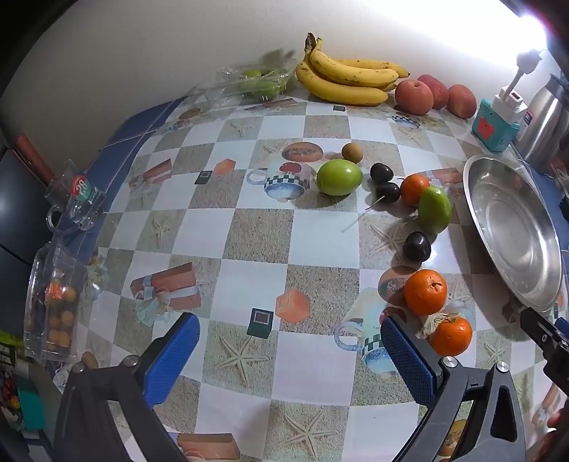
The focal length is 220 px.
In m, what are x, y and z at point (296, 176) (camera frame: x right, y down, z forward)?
(0.010, -0.087, 0.248)

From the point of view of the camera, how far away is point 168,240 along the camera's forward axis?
232 millimetres

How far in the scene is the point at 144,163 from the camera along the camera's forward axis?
0.305m

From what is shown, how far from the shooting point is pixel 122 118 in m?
0.458

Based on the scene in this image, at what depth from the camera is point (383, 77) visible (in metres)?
0.259

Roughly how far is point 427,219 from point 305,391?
0.623ft

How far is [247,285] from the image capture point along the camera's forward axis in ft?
0.649

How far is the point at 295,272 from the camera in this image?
0.198m

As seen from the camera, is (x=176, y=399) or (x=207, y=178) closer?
(x=176, y=399)

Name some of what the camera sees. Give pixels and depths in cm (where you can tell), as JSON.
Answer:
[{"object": "round sticker", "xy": [81, 187]}, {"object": "dark plum", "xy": [417, 245], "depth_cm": 17.4}]

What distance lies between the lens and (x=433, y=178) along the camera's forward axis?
227 mm

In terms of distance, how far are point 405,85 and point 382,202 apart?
0.255 metres

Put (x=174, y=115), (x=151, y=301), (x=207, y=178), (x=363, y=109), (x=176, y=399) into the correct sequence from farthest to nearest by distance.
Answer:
1. (x=174, y=115)
2. (x=363, y=109)
3. (x=207, y=178)
4. (x=151, y=301)
5. (x=176, y=399)

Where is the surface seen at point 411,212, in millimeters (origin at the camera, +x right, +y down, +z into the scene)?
(137, -42, 211)

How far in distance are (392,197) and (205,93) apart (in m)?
0.384

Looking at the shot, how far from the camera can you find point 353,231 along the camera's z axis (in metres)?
0.209

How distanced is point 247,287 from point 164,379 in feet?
0.439

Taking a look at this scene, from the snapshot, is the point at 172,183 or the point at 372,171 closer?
the point at 372,171
